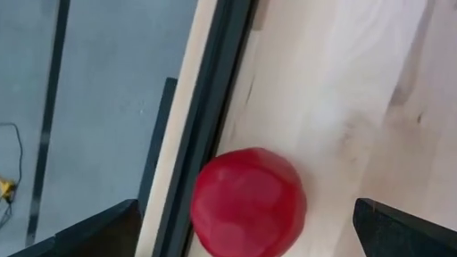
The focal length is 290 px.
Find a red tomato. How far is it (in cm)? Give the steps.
Position in the image: (250, 207)
Edges: (193, 224), (303, 192)
Apparent span = sqrt((303 - 193)^2 + (224 - 192)^2) = 115 px
Real span ≈ 6.0 cm
Distance = focal length * real span / apparent span = 290 * 6.0 / 115 = 15.1 cm
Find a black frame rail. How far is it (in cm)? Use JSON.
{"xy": [199, 134], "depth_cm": 19.0}
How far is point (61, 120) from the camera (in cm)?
145.4
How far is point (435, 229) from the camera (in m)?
0.077
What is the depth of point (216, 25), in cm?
18.0
